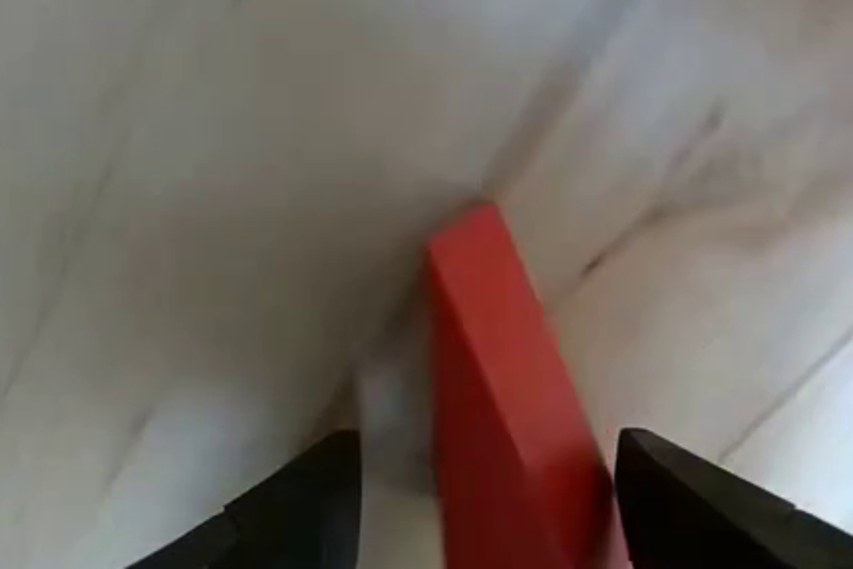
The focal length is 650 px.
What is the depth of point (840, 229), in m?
0.113
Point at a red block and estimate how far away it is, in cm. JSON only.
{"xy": [510, 436], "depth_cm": 9.7}
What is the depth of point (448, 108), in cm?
9.7
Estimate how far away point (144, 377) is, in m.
0.106
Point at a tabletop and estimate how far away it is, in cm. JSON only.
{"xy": [36, 225], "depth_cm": 9.5}
